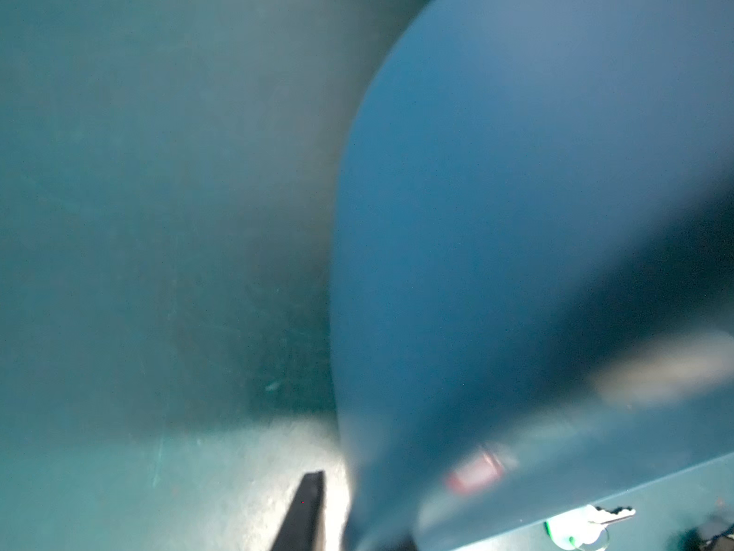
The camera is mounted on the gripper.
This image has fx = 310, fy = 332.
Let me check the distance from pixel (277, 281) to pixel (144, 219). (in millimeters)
58
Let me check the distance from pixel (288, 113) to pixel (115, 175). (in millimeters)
75
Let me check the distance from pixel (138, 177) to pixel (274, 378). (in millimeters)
96
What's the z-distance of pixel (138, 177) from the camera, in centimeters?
12.3
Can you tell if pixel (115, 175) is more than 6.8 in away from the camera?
no
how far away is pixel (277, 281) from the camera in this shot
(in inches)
5.3
